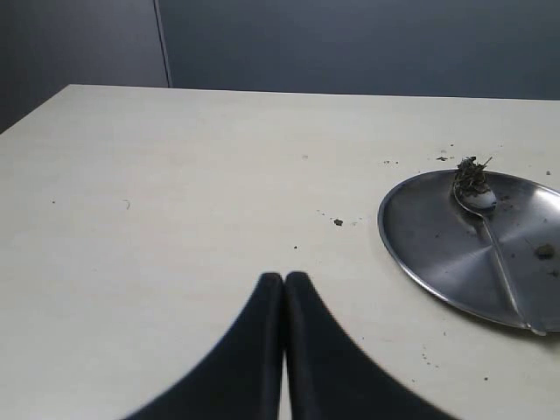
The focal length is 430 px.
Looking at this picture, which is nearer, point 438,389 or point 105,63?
point 438,389

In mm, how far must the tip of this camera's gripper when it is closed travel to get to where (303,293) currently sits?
20

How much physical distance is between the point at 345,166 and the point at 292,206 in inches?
3.86

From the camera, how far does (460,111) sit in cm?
61.3

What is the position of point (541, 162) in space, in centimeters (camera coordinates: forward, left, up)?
(50.1, -30.2, 3.3)

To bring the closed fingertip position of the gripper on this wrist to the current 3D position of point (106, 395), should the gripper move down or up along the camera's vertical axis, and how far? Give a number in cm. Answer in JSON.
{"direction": "down", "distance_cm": 9.7}

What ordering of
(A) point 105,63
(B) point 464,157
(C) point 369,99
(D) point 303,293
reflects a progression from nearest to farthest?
1. (D) point 303,293
2. (B) point 464,157
3. (C) point 369,99
4. (A) point 105,63

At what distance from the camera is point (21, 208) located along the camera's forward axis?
432mm

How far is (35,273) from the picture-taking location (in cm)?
36.0

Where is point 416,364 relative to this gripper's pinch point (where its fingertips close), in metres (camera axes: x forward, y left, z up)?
(0.170, -0.090, -0.084)

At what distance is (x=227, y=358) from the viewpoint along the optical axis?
7.5 centimetres

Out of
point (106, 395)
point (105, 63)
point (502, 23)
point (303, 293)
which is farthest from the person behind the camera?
point (105, 63)

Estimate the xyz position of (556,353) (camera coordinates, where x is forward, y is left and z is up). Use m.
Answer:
(0.296, -0.189, -0.111)

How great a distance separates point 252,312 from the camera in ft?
0.302

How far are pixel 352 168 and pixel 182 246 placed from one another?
21.5cm

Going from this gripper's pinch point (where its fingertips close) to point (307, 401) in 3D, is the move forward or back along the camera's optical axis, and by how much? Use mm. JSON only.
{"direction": "back", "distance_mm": 58}

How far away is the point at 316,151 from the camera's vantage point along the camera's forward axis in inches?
20.68

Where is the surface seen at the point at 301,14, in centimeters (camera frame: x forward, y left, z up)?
(88.2, -4.7, 35.8)

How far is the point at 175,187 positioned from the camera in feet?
1.516

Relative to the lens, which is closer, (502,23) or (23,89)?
(502,23)

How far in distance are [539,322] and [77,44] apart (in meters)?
1.019

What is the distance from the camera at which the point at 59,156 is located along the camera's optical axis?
20.42 inches

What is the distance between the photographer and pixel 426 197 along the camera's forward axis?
0.436m

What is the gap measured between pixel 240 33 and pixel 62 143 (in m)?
0.508

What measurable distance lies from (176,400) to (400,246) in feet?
1.102

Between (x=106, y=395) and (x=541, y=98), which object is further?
(x=541, y=98)

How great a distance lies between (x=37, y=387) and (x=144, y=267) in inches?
4.50
